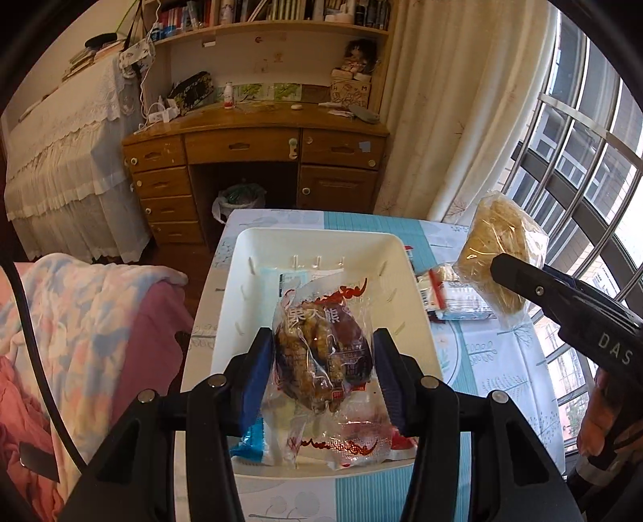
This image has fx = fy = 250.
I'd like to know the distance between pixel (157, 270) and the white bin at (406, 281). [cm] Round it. 58
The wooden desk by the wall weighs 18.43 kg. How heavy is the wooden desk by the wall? 18.43 kg
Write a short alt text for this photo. A black gripper reaches over a white tray of packaged food on a table in a bedroom.
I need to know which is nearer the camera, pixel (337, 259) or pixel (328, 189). pixel (337, 259)
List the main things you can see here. In view are a white tray with food packets, black gripper jaws, a bag of pale noodle-like food, a wooden desk, a bed, a curtain and a window with bars.
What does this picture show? It shows a wide-angle view of a room where packaged snacks sit in a white tray on a covered table, with a wooden desk and a bed behind.
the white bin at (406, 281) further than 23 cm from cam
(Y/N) Y
